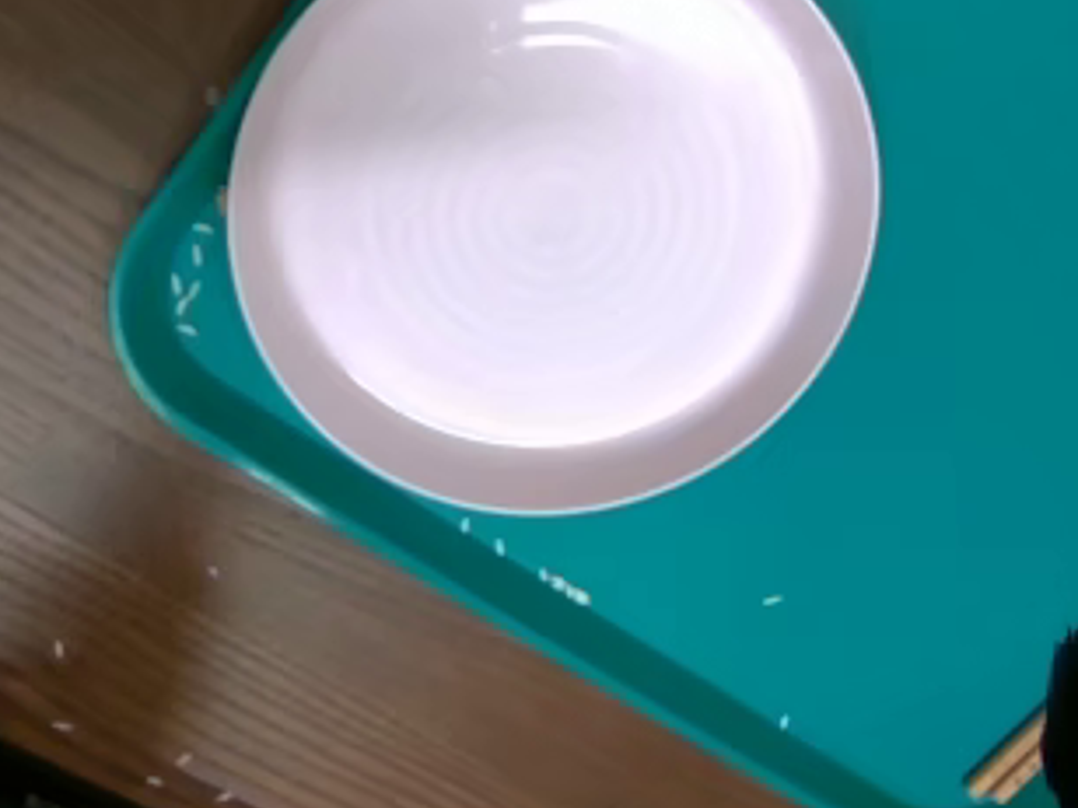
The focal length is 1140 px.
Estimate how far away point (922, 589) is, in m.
0.408
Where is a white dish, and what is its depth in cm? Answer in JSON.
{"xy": [558, 176], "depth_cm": 33.7}
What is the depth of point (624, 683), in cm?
39.4
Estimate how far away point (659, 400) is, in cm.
36.5
